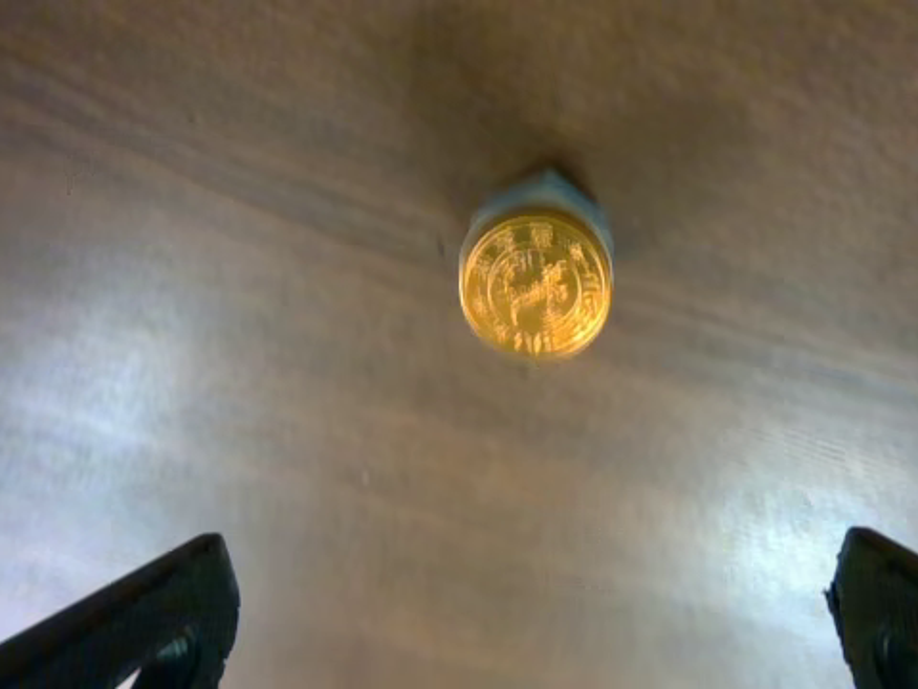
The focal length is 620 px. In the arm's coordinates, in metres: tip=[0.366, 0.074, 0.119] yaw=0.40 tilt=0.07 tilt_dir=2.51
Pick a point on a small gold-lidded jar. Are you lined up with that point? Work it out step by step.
Small gold-lidded jar: pixel (536, 247)
Spot straight below the gripper: (548, 357)
Error right in the image ≈ -0.004 m
Error up in the image ≈ 0.030 m
Image right, in the arm's axes = (cos(yaw), sin(yaw)) = (cos(0.40), sin(0.40)) = (0.921, 0.389)
Image up, in the arm's axes = (-sin(yaw), cos(yaw)) = (-0.389, 0.921)
Move = error right × image right + error up × image up = -0.004 × (0.921, 0.389) + 0.030 × (-0.389, 0.921) = (-0.015, 0.026) m
New position = tip + move = (0.366, 0.074) + (-0.015, 0.026) = (0.351, 0.100) m
Length of the move = √((-0.015)² + 0.026²) = 0.030 m
Lined up (within 0.02 m)? 0.030 ≥ 0.02, so no
